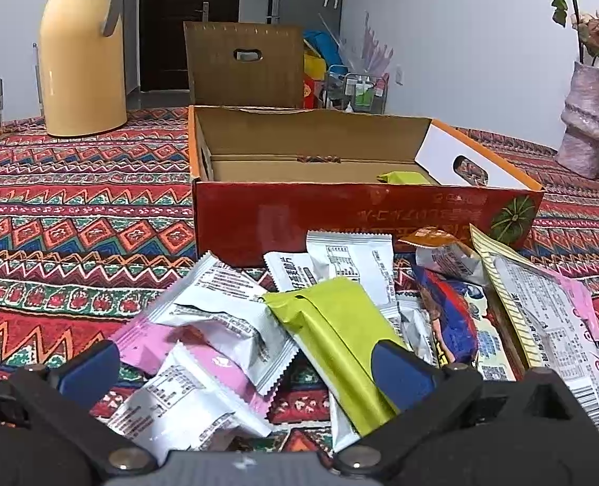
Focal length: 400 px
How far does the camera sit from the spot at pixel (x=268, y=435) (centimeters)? 15.8cm
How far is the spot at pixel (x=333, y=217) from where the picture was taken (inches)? 11.0in
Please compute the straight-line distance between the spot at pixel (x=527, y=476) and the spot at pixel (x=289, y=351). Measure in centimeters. 15.6cm
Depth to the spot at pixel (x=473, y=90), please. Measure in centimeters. 129.4cm
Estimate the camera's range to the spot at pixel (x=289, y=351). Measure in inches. 7.7in
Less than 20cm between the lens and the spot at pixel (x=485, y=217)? No
